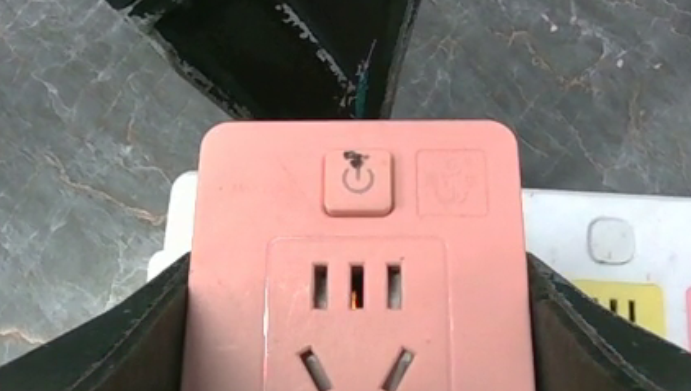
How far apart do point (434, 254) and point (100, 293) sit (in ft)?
0.63

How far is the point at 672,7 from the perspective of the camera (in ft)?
0.98

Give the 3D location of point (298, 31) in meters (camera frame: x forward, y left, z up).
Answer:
(0.150, 0.010, 0.035)

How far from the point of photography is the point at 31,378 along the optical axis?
0.275 feet

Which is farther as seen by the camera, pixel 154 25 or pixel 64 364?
pixel 154 25

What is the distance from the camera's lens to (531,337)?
0.389ft

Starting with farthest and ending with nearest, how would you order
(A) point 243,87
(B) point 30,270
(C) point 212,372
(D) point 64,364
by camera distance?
1. (B) point 30,270
2. (A) point 243,87
3. (C) point 212,372
4. (D) point 64,364

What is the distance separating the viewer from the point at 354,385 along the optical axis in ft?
0.38

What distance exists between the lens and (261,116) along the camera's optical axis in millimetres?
161

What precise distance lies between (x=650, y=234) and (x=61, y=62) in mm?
245

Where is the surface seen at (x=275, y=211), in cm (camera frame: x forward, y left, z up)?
(12.5, 1.2, -0.3)

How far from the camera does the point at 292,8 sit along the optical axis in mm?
146

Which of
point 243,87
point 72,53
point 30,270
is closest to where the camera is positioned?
point 243,87

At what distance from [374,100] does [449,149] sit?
0.04 metres

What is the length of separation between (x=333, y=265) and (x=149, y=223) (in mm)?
178

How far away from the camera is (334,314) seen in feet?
0.39

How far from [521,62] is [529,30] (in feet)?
0.05

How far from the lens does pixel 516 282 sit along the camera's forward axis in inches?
4.70

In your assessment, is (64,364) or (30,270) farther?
(30,270)

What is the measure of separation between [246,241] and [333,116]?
2.13 inches

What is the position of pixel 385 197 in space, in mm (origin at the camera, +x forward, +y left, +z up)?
(124, -7, 0)

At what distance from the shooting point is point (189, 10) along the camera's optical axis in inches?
5.33
